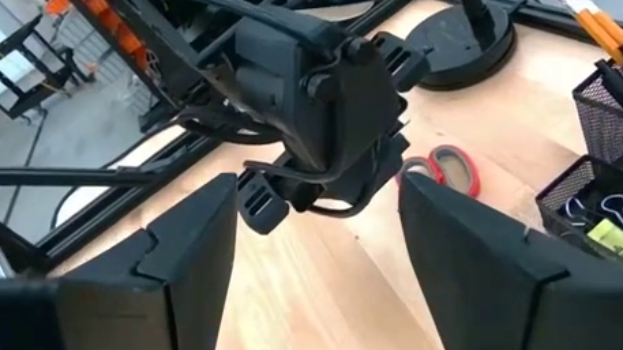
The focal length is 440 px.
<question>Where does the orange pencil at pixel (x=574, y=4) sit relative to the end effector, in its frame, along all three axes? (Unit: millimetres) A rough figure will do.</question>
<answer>184mm to the right, 24mm up, 195mm forward</answer>
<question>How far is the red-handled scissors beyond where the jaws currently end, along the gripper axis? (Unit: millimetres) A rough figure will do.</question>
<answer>~276mm</answer>
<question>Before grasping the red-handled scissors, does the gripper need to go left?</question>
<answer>nope</answer>
